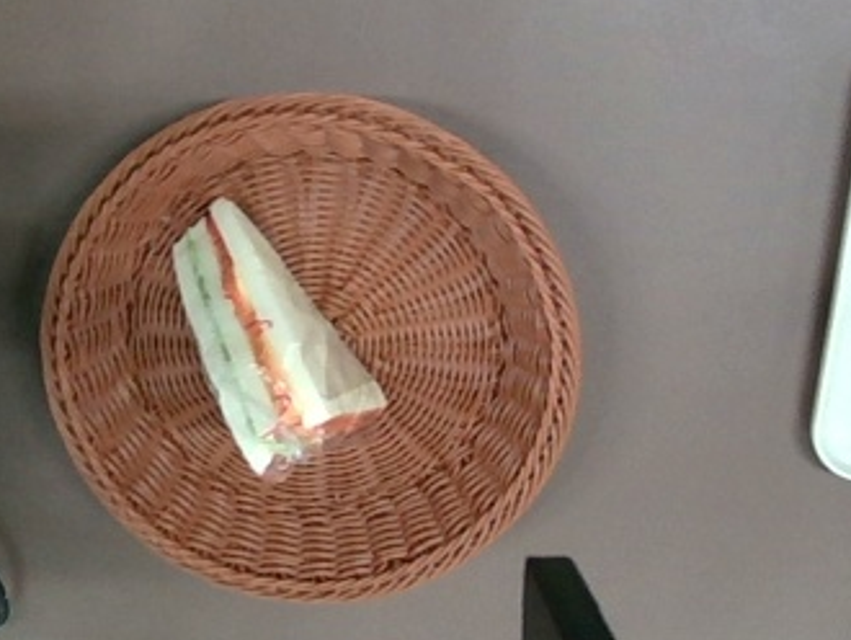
**For a narrow frame that holds only half the photo, left or right, which half should go in so the sandwich is excluded?**
right

**Cutting the print down the middle and keeping only the right piece, would you still have most of the sandwich?**
no

